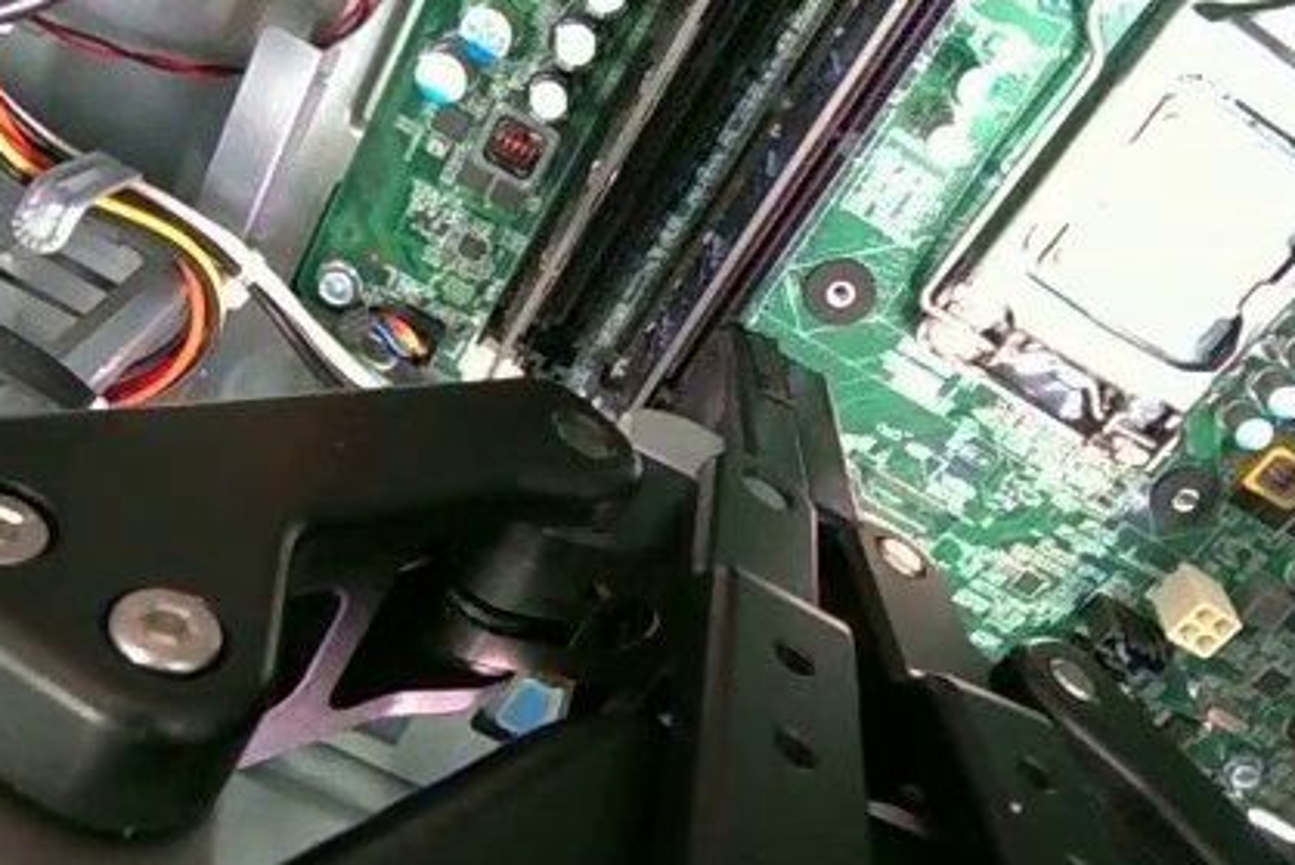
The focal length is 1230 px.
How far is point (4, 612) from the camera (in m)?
0.07
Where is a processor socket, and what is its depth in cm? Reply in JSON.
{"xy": [1206, 172], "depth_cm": 18.7}
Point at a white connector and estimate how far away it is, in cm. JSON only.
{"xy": [1194, 606], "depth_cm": 22.2}
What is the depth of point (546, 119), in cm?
18.6
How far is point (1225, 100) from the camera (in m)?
0.18
